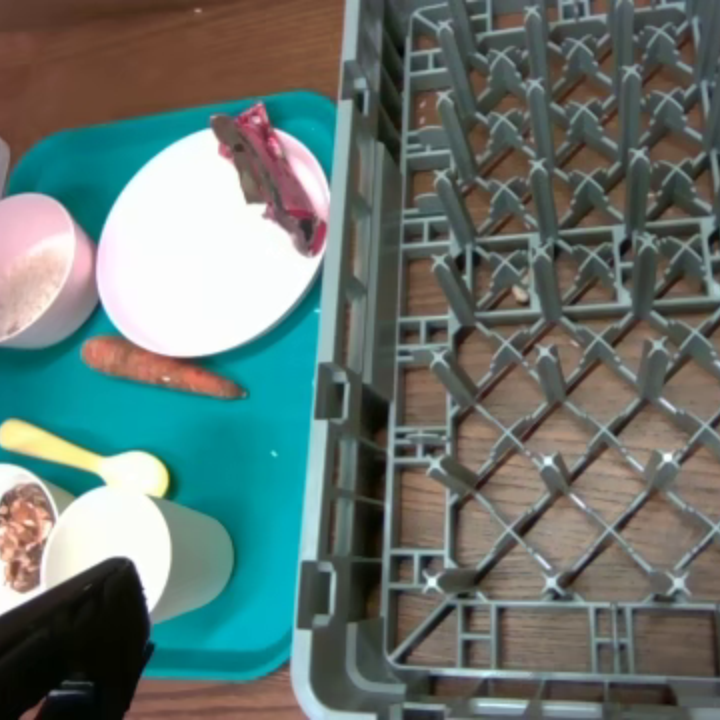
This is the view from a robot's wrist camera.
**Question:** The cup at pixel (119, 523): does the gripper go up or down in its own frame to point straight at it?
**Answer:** Down.

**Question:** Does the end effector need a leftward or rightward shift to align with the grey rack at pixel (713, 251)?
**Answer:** Right.

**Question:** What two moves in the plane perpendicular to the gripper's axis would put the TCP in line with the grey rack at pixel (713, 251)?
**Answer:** 6.1 inches right, 1.3 inches down.

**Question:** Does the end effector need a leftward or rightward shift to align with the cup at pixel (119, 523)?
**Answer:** Left.

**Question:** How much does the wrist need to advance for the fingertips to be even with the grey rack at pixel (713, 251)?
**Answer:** Approximately 12.3 inches.

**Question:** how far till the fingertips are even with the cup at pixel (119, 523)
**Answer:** Approximately 8.0 inches.

